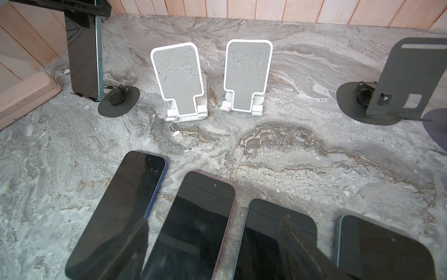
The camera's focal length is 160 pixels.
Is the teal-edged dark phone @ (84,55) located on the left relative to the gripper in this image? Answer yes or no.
Yes
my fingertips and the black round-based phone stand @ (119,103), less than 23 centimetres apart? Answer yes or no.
No
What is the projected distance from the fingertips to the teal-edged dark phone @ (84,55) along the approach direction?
Approx. 208 millimetres
